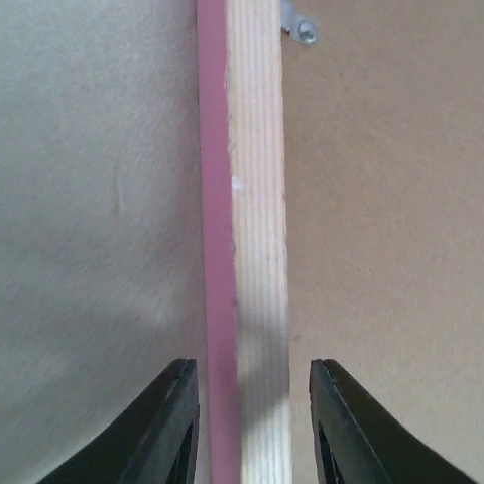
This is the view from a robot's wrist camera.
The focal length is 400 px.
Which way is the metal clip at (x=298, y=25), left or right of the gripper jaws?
right
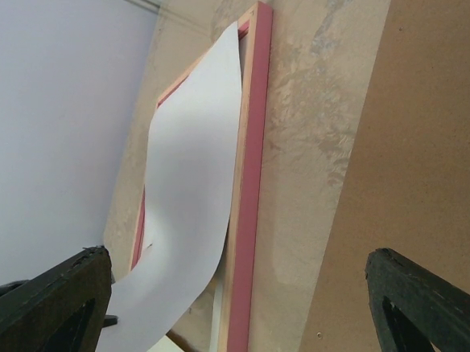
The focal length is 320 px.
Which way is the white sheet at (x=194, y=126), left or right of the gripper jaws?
left
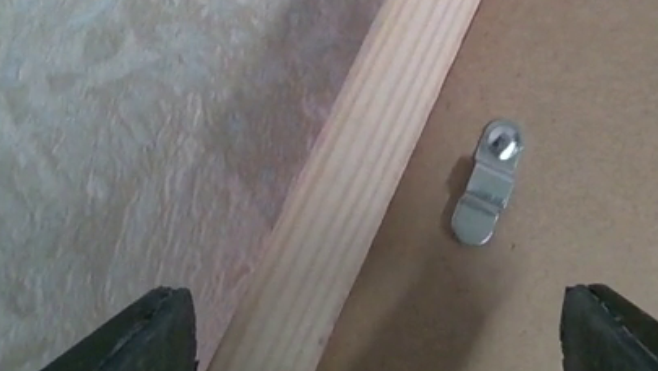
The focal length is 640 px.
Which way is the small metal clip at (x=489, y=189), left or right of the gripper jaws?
right
